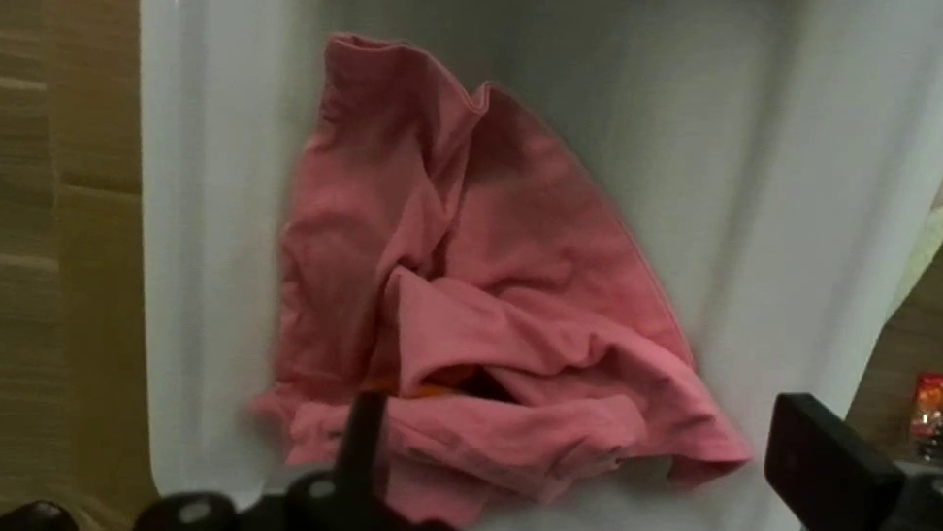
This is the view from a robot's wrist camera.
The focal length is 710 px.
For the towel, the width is 198 mm.
